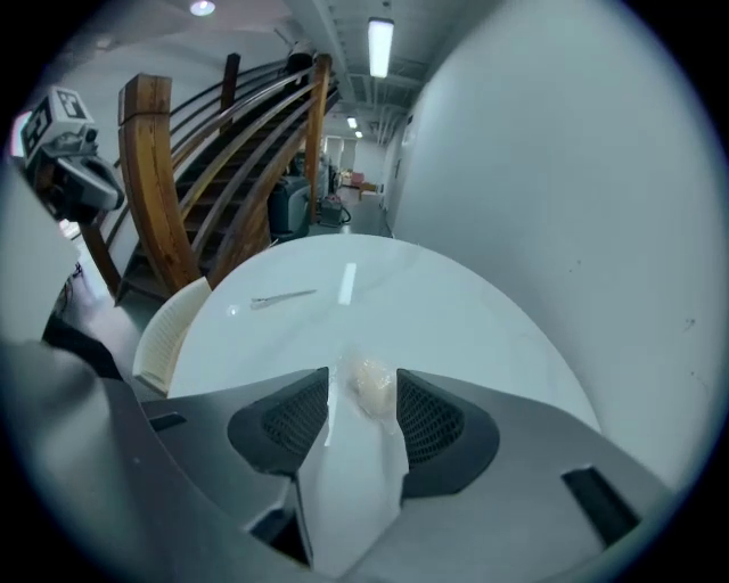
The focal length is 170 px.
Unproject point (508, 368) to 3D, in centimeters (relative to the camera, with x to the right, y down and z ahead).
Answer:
(19.6, 11.0, 18.0)

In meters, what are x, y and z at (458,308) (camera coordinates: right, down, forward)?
(0.157, 0.034, 0.264)

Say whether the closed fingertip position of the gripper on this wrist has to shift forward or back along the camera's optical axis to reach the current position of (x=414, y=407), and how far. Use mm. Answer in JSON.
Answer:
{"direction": "back", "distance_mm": 30}

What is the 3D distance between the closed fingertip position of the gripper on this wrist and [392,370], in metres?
0.079

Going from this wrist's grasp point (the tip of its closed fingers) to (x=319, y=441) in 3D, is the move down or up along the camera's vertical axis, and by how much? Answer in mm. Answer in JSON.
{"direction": "down", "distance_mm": 72}

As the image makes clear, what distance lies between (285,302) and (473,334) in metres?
0.270

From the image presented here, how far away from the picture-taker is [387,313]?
0.233 metres

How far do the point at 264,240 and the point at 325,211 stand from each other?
112.9cm

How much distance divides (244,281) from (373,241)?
0.291 m

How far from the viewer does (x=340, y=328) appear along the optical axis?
202mm

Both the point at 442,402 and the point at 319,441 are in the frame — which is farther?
the point at 319,441

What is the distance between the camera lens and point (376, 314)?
22.8cm

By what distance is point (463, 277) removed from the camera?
348mm

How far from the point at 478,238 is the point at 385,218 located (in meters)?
3.150

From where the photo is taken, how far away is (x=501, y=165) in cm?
44.9

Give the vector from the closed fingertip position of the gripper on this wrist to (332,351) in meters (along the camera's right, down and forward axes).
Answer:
(-0.028, 0.015, 0.070)

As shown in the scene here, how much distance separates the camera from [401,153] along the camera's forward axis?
256.9cm

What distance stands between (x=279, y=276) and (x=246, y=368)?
6.07 inches

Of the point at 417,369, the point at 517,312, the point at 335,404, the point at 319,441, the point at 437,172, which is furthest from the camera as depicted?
the point at 437,172

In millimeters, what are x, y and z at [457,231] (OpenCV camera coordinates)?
(455, -273, 760)

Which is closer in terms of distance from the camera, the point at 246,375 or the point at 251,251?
the point at 246,375

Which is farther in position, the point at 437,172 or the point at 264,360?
the point at 437,172

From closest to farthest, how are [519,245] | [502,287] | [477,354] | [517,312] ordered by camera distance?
[477,354] → [517,312] → [519,245] → [502,287]

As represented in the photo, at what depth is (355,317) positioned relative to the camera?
8.63 inches

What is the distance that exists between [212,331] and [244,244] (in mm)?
1340

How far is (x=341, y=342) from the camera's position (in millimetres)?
187

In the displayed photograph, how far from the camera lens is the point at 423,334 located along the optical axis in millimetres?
212
